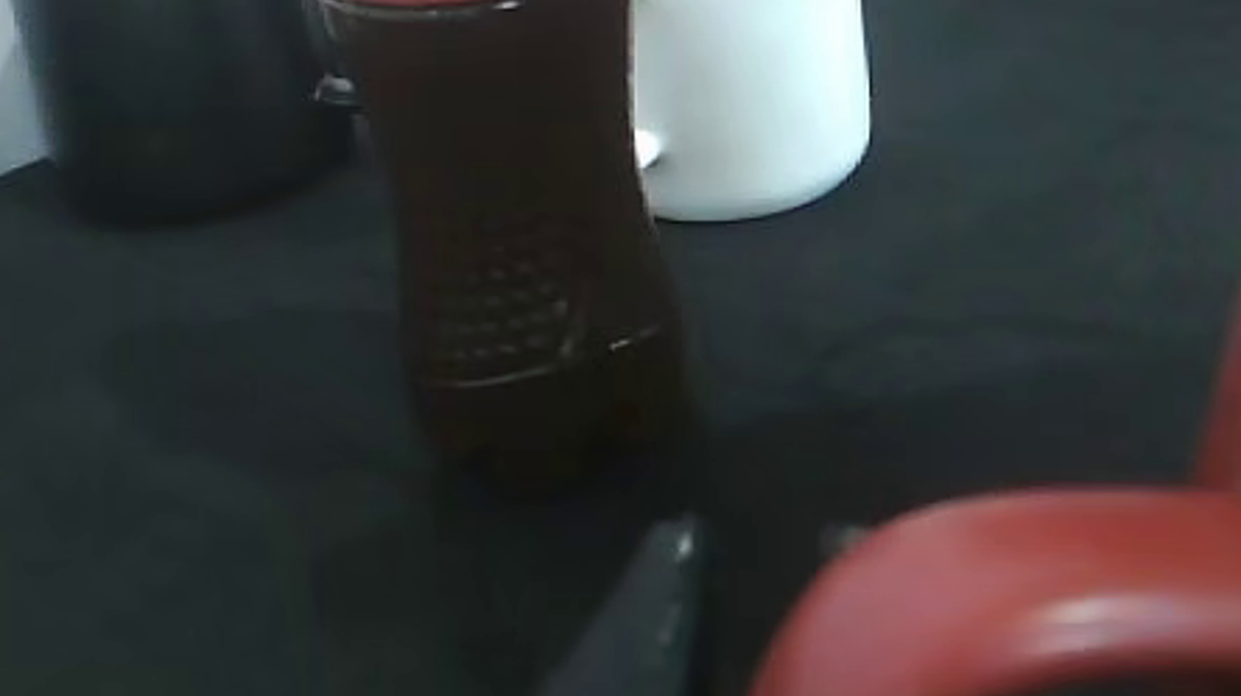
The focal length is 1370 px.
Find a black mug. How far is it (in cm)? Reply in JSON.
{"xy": [155, 37], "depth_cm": 38.3}
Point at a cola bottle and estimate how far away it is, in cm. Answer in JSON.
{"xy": [490, 82], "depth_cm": 23.9}
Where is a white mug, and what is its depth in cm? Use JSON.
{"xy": [742, 23], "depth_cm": 35.1}
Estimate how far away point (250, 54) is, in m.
0.40
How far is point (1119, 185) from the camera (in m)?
0.37
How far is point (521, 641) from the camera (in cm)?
24.3
